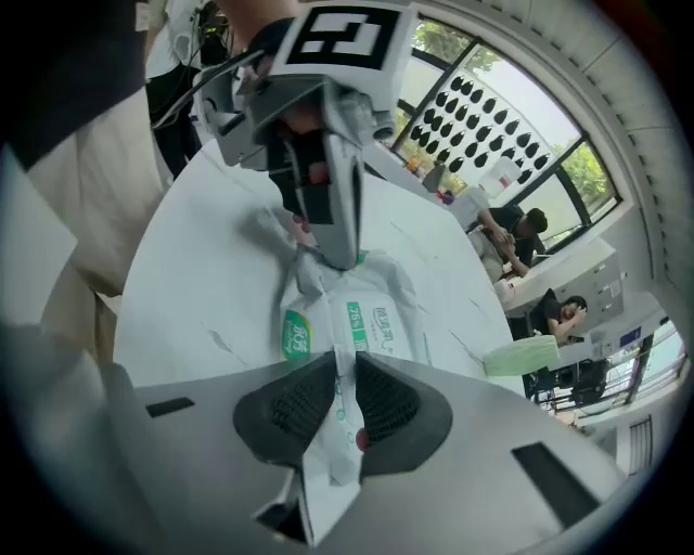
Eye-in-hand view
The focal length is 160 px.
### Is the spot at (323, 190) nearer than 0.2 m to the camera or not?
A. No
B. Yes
B. Yes

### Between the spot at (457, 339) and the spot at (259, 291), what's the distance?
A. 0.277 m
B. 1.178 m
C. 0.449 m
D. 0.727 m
A. 0.277 m

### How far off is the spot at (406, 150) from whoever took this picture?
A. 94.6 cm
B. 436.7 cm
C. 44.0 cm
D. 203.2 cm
D. 203.2 cm

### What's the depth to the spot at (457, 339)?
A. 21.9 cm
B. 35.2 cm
A. 21.9 cm

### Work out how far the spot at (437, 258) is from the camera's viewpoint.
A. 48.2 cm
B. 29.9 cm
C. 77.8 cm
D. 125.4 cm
B. 29.9 cm

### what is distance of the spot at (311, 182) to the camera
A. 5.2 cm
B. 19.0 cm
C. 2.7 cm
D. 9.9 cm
D. 9.9 cm

